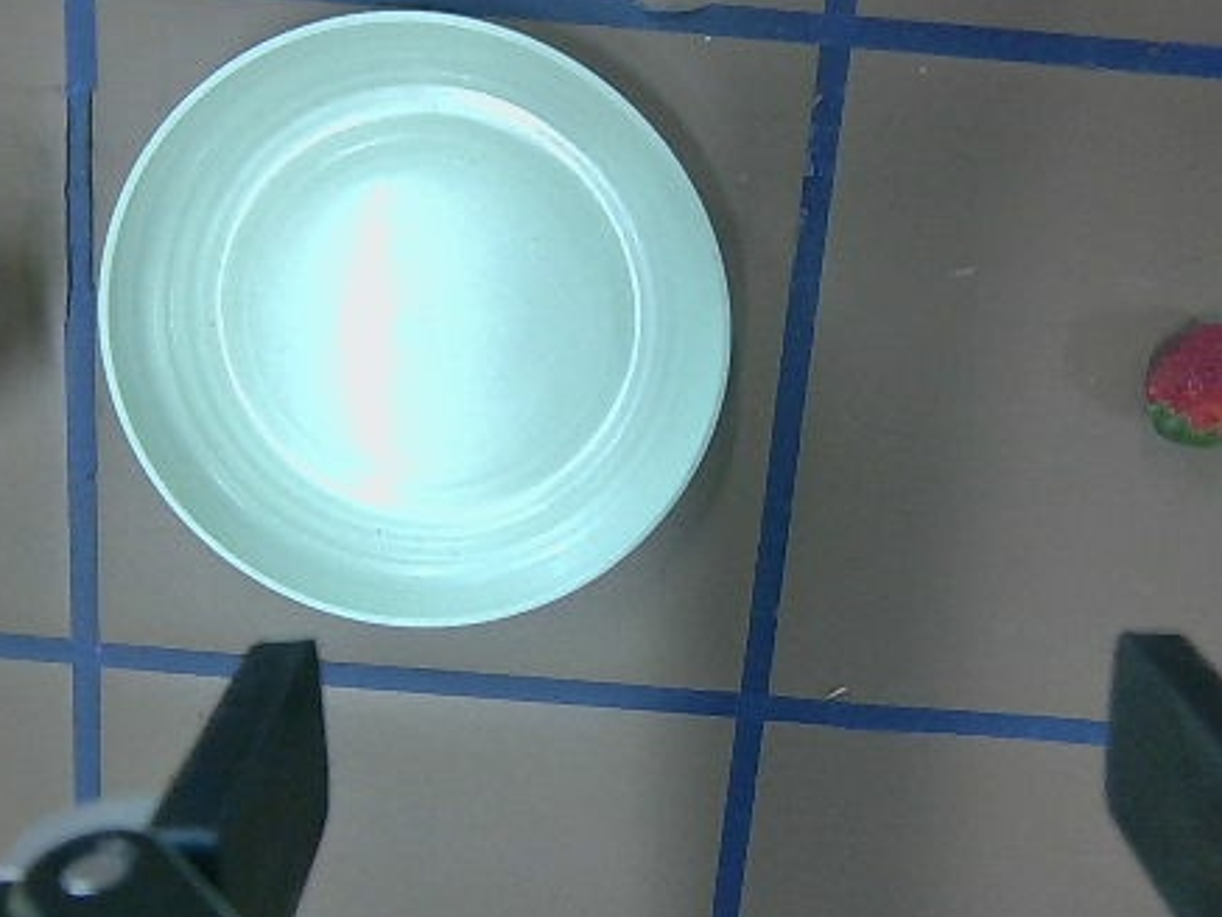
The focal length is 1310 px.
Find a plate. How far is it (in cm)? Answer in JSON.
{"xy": [415, 292], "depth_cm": 42.4}
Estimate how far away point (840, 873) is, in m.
0.483
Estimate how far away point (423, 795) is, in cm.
47.6
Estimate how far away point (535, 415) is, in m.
0.433
